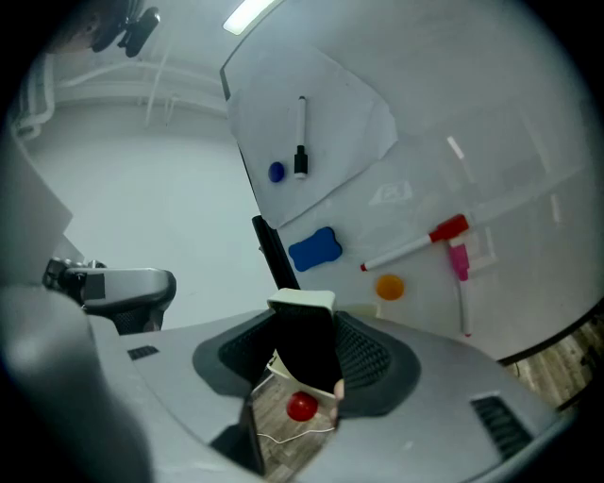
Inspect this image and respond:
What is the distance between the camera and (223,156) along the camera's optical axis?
164.9 cm

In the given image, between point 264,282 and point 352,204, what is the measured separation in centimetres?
153.8

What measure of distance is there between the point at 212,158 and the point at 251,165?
1.957 meters

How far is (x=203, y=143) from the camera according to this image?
1447mm

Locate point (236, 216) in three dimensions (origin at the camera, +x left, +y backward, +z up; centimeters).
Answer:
(78.2, -154.3, 30.1)

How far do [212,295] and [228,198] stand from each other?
109.2 centimetres

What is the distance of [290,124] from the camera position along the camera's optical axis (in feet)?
0.531

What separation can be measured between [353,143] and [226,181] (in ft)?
6.237

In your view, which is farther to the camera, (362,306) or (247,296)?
(247,296)

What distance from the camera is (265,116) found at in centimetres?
18.2

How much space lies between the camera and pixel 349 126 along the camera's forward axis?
4.76 inches

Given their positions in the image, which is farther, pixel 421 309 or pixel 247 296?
pixel 247 296

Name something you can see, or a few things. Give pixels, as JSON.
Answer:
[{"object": "eraser", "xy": [304, 332]}]

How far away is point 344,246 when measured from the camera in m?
0.158

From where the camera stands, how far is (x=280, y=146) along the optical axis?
0.589ft

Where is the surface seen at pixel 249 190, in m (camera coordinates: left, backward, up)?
(0.748, -1.823, 0.720)

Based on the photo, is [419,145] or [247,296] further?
[247,296]

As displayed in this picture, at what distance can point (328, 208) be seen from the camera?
0.524 ft
